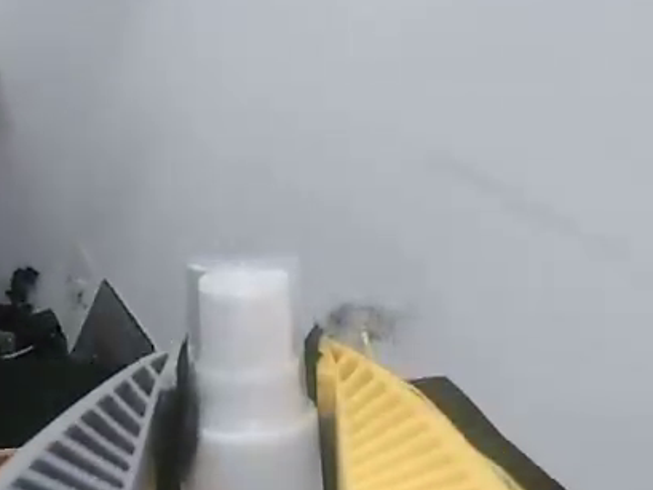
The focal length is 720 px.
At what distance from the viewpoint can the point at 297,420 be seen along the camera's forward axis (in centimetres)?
12.4

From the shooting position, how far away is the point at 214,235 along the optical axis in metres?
1.262

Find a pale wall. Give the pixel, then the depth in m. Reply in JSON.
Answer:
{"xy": [506, 93], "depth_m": 0.905}

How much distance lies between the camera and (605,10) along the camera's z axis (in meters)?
0.833

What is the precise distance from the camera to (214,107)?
4.286 ft

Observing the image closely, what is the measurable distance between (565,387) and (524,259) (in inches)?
5.88

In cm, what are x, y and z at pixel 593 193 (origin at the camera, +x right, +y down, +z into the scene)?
(29.2, -5.7, 81.9)

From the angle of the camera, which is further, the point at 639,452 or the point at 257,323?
the point at 639,452

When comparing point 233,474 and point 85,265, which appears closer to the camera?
point 233,474

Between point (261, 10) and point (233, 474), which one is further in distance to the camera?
point (261, 10)

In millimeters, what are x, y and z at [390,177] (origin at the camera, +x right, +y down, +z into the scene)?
(89, -93, 1013)

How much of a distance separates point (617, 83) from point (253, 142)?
60.0 centimetres

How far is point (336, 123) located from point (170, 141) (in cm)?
43.2

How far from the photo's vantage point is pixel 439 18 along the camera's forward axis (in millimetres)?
987

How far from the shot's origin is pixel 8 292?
5.918 feet

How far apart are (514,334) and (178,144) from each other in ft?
2.527

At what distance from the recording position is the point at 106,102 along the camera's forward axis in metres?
1.569

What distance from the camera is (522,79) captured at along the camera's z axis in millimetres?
893
